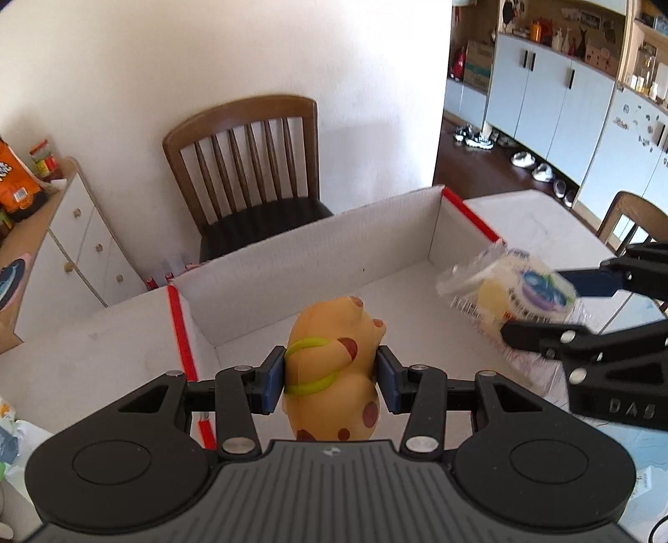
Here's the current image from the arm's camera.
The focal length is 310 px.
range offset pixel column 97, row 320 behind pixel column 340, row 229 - 58mm.
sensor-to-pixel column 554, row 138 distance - 1569mm.
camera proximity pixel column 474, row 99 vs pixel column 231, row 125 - Pixel column 231, row 125.
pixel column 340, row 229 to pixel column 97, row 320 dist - 346mm.
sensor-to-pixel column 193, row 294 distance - 247mm.
